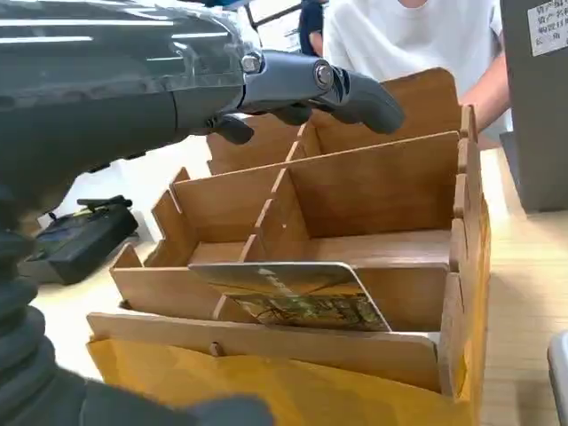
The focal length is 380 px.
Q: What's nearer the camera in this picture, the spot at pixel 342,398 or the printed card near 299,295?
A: The printed card near 299,295, I think.
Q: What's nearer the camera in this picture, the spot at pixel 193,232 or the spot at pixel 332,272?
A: The spot at pixel 332,272, I think.
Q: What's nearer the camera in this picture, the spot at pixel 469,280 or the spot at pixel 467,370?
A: The spot at pixel 467,370, I think.
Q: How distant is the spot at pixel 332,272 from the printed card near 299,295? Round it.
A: They're about 1 inch apart.
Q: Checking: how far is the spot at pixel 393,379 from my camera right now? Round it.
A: 5 inches, roughly.
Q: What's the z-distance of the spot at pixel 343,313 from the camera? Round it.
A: It's 5 inches away.
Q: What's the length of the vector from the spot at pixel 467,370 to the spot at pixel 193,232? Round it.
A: 8 inches
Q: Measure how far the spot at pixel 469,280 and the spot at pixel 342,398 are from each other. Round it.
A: Straight line: 3 inches.
